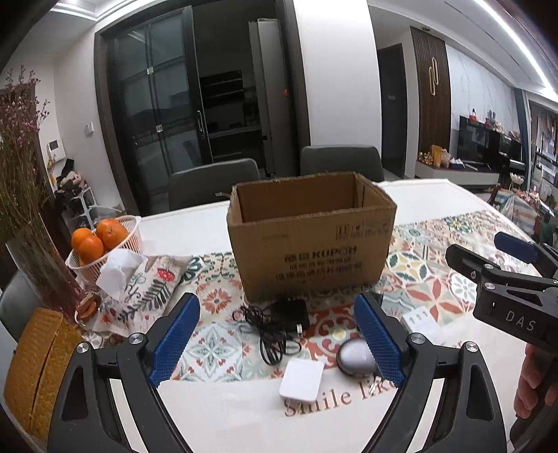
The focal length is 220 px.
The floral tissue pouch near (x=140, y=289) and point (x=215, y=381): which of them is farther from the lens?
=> the floral tissue pouch near (x=140, y=289)
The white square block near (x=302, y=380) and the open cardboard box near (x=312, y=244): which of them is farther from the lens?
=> the open cardboard box
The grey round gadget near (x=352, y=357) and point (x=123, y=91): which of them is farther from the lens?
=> point (x=123, y=91)
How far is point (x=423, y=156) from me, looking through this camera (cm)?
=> 215.3cm
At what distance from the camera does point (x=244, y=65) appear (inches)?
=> 64.3in
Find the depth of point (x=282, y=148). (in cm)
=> 162.1cm
